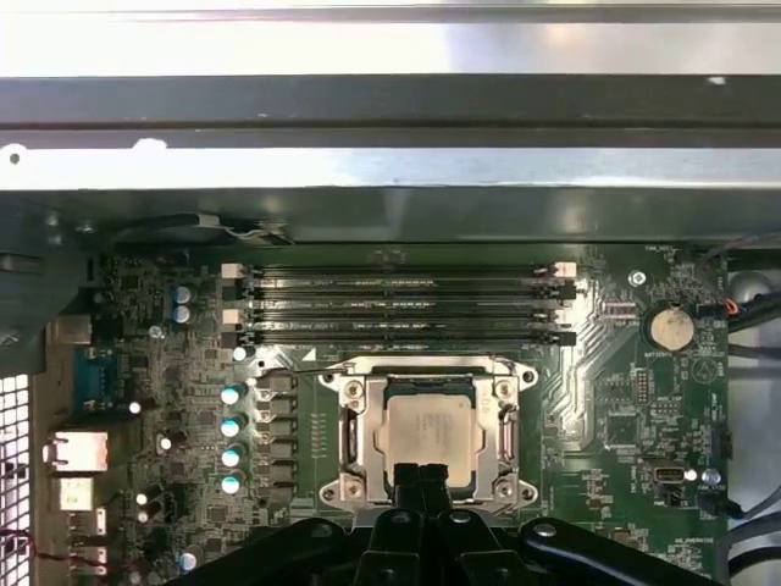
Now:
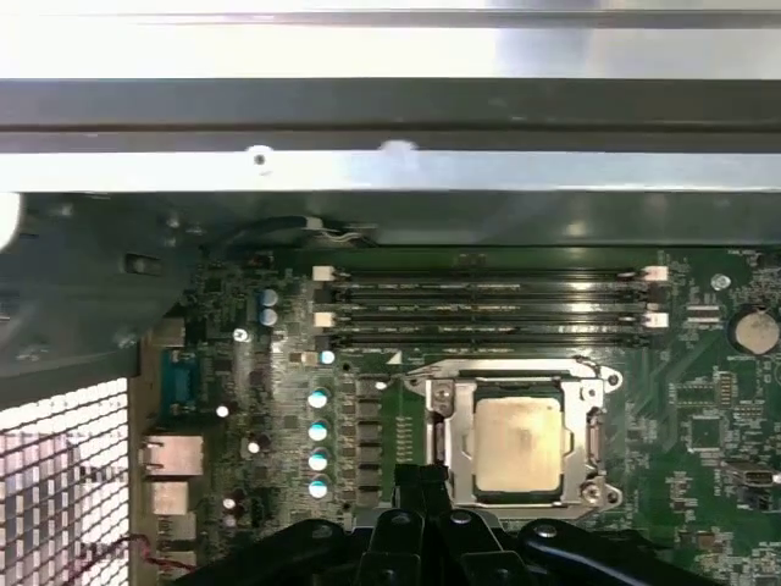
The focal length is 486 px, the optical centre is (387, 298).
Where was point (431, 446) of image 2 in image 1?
[343, 442]
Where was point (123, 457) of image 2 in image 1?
[24, 453]
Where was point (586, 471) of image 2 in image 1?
[499, 468]
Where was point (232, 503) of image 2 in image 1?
[144, 499]
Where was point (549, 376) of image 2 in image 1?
[463, 373]
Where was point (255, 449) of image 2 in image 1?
[167, 445]
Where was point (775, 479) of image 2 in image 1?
[687, 475]
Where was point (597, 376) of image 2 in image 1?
[511, 373]
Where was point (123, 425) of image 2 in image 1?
[24, 421]
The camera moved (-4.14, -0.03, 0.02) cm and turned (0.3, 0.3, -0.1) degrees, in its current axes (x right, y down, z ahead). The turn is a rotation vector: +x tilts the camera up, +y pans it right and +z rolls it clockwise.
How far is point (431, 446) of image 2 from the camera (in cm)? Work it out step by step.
In image 1: (343, 442)
Lens distortion: small
Corrected for the turn = (343, 442) rotated by (-0.3, -0.3, 0.1) degrees = (340, 445)
Parallax in x = 340 - 431 = -91 px
Pixels from centre = 340 - 387 = -47 px
Depth = (focal length · move right - pixels from centre · move ahead) / parallax = (486 · (-4.14) - (-47) · 0.02) / (-91) = (-2012.04 - (-0.94)) / (-91) = -2011.1 / (-91) = 22.1 cm
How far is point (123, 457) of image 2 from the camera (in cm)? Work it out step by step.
In image 1: (24, 453)
Lens distortion: small
Corrected for the turn = (24, 453) rotated by (-0.3, -0.3, 0.1) degrees = (19, 456)
Parallax in x = 19 - 123 = -104 px
Pixels from centre = 19 - 387 = -368 px
Depth = (focal length · move right - pixels from centre · move ahead) / parallax = (486 · (-4.14) - (-368) · 0.02) / (-104) = (-2012.04 - (-7.36)) / (-104) = -2004.68 / (-104) = 19.3 cm
